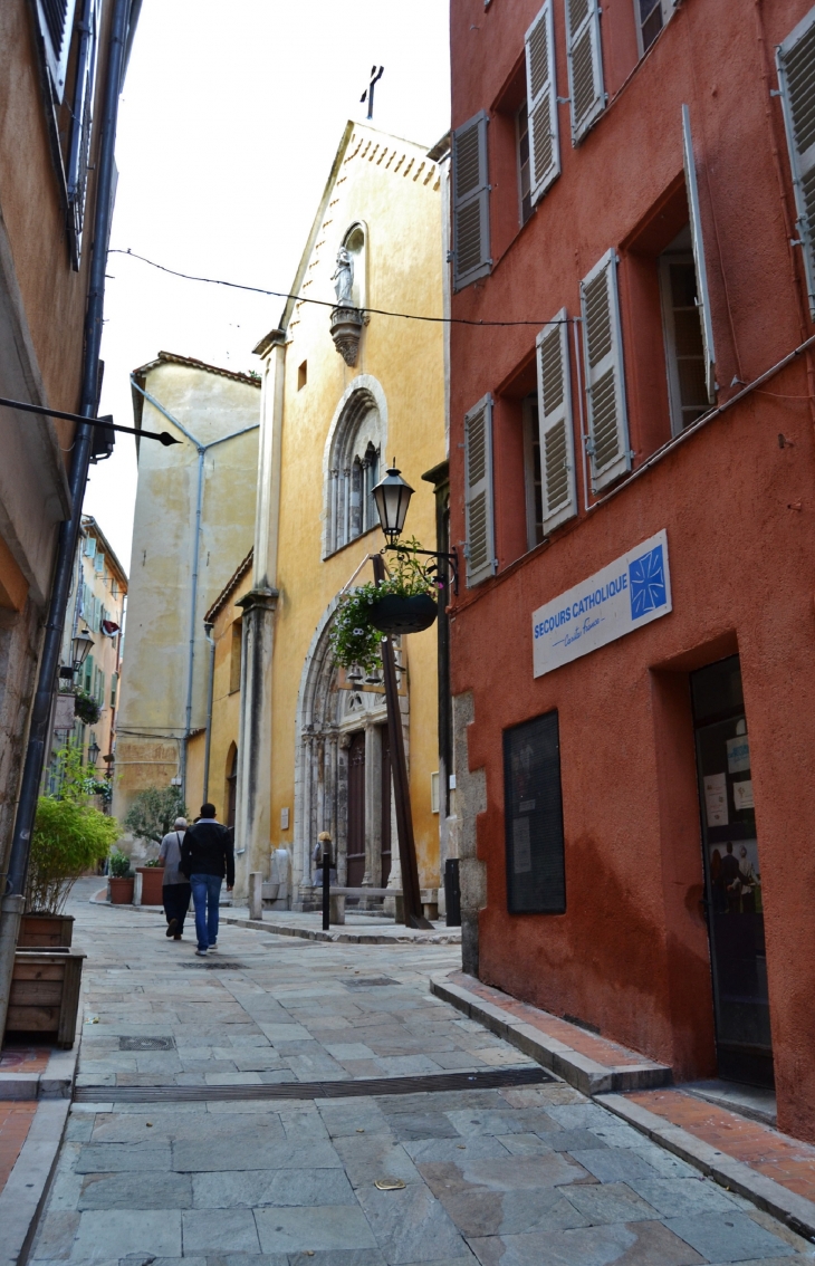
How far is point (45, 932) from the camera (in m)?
7.51
